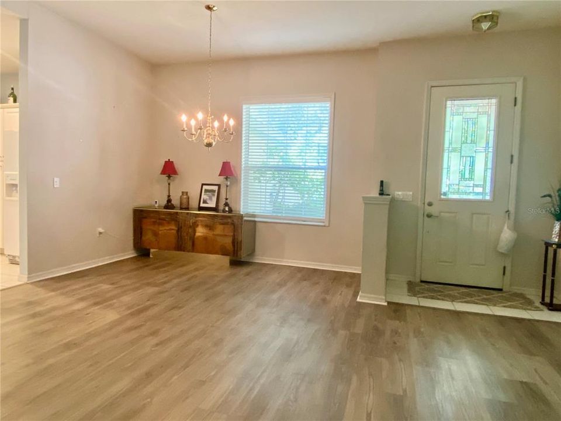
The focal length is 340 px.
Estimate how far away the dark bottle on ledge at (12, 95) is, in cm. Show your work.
Edges: (12, 86), (12, 103)
Actual span ≈ 25.1 cm
Span in pixels = 103 − 86 = 17 px
Depth = focal length × actual span ÷ span in pixels = 340 × 25.1 ÷ 17 = 502.0 cm
